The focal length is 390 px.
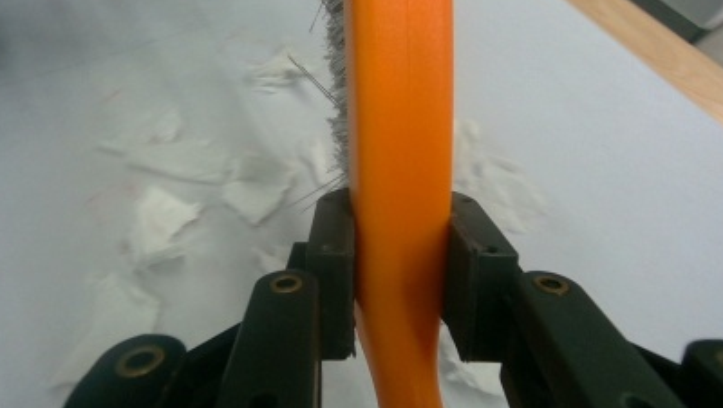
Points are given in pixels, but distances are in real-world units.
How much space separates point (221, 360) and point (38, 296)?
0.191 metres

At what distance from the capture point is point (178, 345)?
0.199ft

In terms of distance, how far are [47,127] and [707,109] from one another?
0.493 metres

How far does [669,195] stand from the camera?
26.1 cm

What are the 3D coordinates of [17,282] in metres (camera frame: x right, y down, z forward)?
(-0.176, 0.040, 0.199)

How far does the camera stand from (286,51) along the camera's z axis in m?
0.295

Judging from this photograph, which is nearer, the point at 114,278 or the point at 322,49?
the point at 114,278

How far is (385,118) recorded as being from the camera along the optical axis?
83 millimetres

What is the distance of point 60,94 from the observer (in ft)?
0.843

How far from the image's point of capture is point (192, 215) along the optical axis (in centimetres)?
22.3

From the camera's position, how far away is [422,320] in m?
0.093

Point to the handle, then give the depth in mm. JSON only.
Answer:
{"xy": [402, 147], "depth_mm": 84}

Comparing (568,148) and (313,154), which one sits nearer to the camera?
(313,154)

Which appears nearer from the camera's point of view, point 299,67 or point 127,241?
point 127,241

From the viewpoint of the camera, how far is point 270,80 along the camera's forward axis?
28.0 cm

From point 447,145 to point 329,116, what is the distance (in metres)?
0.189

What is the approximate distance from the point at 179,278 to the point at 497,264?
0.181 meters

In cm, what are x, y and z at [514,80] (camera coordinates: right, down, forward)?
(11.7, -9.5, 30.0)
